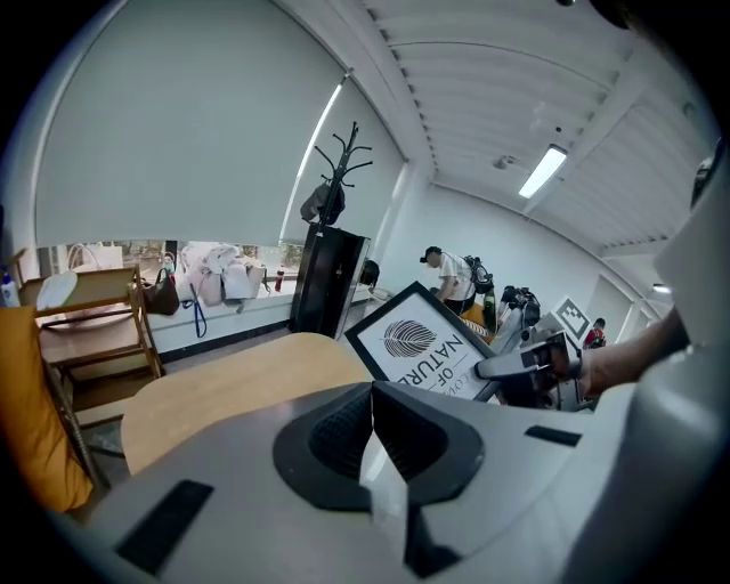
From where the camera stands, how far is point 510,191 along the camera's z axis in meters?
2.304

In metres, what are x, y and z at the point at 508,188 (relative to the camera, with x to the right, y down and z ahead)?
(2.491, -1.896, 2.278)

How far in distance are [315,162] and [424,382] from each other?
1720mm

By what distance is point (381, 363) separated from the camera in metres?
0.230

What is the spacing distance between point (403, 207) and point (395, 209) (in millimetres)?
158

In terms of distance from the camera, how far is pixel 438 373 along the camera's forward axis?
20.9cm

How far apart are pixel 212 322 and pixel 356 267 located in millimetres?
1077

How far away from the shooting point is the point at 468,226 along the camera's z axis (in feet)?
9.780

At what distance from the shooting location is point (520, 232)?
2606mm

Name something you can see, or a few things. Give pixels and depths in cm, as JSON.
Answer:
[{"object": "tabletop", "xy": [227, 383], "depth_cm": 46.8}]

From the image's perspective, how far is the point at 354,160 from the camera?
5.139 ft

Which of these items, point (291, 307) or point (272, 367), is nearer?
point (272, 367)

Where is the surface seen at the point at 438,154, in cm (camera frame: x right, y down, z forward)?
(120.6, -241.3, 235.3)

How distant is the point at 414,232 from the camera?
132.40 inches

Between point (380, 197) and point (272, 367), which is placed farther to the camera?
point (380, 197)

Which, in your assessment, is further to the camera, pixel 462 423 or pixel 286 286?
pixel 286 286

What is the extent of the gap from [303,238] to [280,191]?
1.652 ft

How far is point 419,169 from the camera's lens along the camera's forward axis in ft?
8.243
